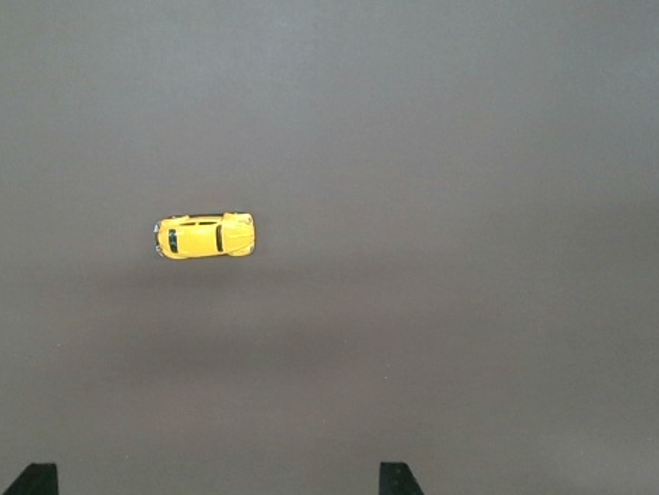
Input: What's the yellow beetle car's width in metres?
Output: Around 0.044 metres, I'd say.
Input: What's the real length of the yellow beetle car, longest dimension in metres?
Output: Looks like 0.107 metres.
